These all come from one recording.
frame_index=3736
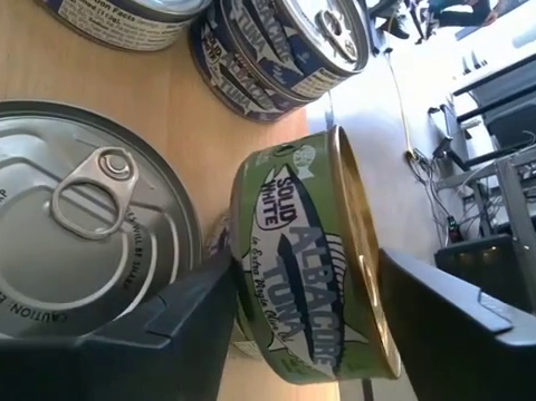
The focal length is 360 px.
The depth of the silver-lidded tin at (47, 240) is 0.3ft.
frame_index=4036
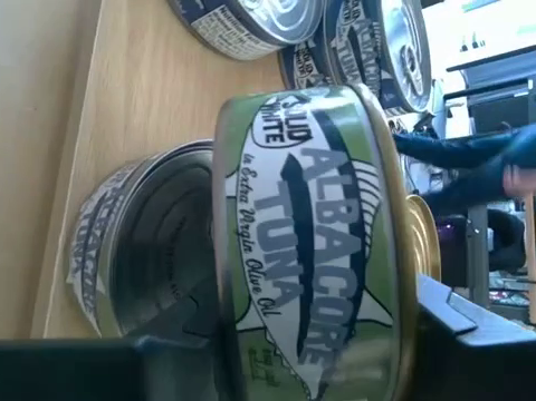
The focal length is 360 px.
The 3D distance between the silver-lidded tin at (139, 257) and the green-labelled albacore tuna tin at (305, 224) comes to 0.2ft.
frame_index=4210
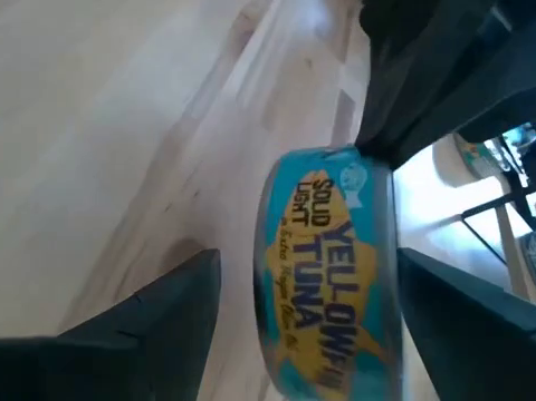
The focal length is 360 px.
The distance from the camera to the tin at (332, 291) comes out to 0.3ft.
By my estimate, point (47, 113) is 0.5ft from the camera.
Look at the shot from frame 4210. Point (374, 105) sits 0.3ft from the camera.
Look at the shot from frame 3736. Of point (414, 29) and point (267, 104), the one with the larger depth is point (414, 29).
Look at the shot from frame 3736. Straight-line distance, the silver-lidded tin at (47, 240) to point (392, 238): 7.4ft.
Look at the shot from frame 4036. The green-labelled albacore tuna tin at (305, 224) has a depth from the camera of 0.2ft.
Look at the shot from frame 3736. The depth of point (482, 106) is 10.8ft.
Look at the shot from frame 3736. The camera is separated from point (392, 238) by 7.2ft.
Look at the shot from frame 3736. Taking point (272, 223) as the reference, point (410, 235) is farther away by 7.5ft.
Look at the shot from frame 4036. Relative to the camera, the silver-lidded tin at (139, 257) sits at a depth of 0.3ft.
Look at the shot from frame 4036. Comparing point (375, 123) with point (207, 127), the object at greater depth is point (207, 127).
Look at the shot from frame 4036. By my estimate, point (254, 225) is 0.2ft from the camera.
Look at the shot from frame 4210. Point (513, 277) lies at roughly 1.0ft from the camera.
